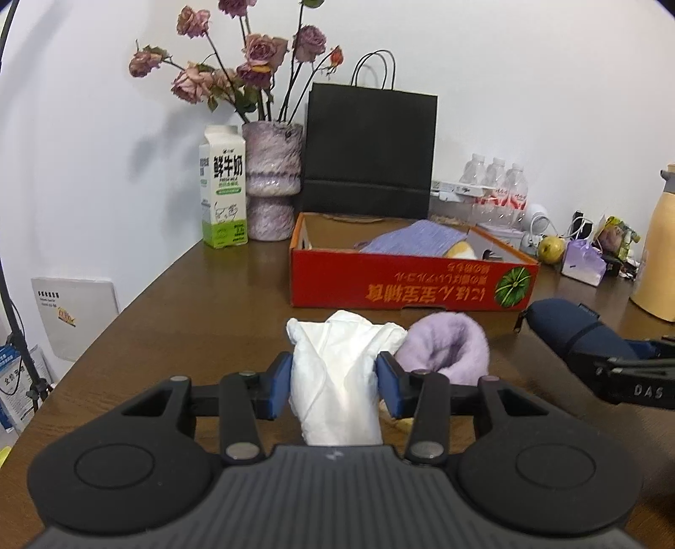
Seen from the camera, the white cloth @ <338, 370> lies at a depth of 139 mm.
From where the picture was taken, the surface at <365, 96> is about 538 mm away.
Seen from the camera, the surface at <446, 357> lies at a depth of 234 mm.
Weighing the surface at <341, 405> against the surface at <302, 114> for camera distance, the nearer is the surface at <341, 405>.
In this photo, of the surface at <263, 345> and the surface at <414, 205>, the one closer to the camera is the surface at <263, 345>.
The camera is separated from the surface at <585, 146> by 674 mm.
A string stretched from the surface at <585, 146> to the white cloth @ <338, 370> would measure 1043 mm.
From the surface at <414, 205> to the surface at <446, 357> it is 446 mm.
